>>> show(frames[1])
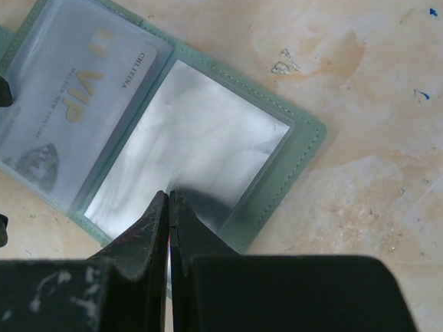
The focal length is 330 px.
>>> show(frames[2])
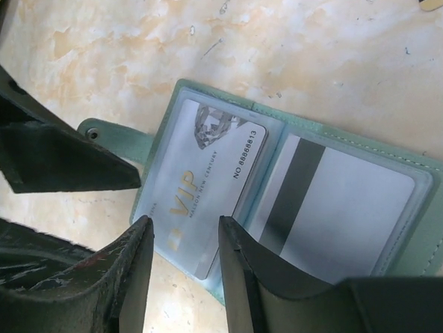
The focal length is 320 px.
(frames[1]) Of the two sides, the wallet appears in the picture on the left.
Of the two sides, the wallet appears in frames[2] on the right.
